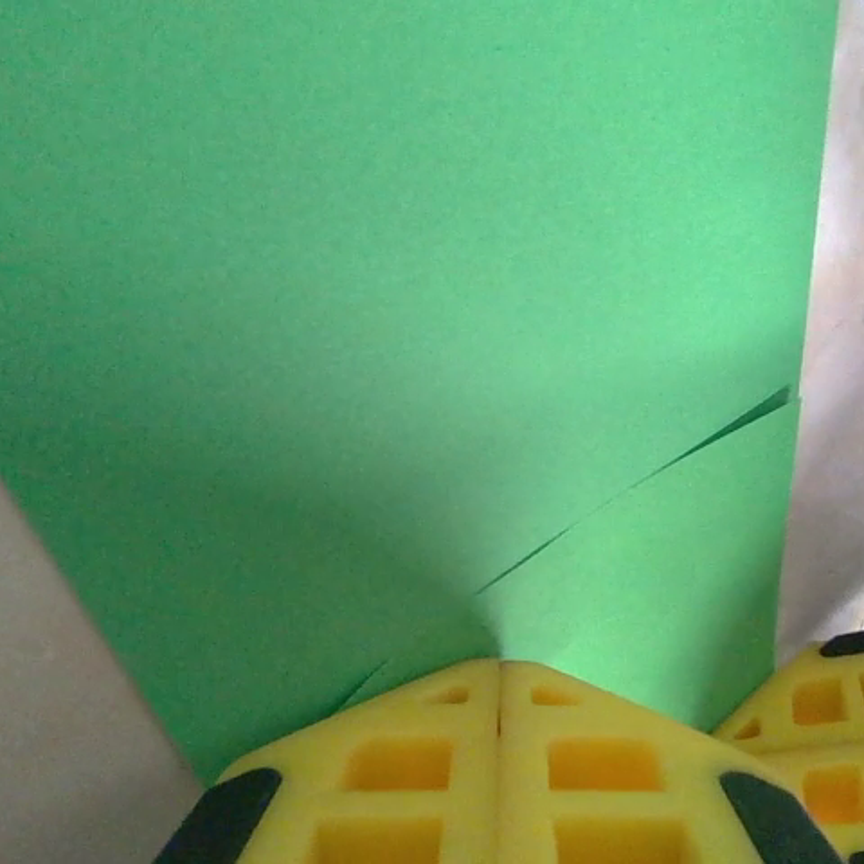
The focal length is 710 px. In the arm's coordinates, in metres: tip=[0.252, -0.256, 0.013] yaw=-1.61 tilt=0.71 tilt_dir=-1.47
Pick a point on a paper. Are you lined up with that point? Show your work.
Paper: at (380, 270)
Going straight down, the gripper lands at: (492, 691)
Offset right in the picture ≈ -0.014 m
Offset up in the picture ≈ 0.056 m
Picture right, in the arm's axes = (cos(yaw), sin(yaw)) = (cos(-1.61), sin(-1.61)) = (-0.039, -0.999)
Picture up, in the arm's axes = (-sin(yaw), cos(yaw)) = (0.999, -0.039)
Move = offset right × picture right + offset up × picture up = -0.014 × (-0.039, -0.999) + 0.056 × (0.999, -0.039) = (0.056, 0.012) m
New position = tip + move = (0.252, -0.256) + (0.056, 0.012) = (0.308, -0.244) m
Distance to move = √(0.056² + 0.012²) = 0.057 m
Lined up (within 0.02 m)? 0.057 ≥ 0.02, so no
